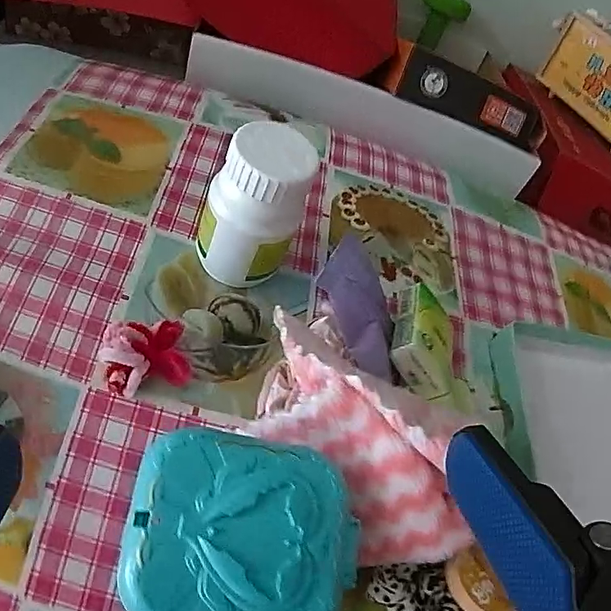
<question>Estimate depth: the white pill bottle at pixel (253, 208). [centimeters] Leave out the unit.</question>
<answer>26.8</answer>
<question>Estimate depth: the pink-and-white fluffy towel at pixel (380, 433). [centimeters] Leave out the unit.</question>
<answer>18.7</answer>
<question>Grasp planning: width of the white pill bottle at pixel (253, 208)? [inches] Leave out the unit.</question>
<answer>2.2</answer>
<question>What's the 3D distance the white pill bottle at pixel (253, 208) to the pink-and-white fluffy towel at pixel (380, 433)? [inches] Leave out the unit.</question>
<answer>5.4</answer>
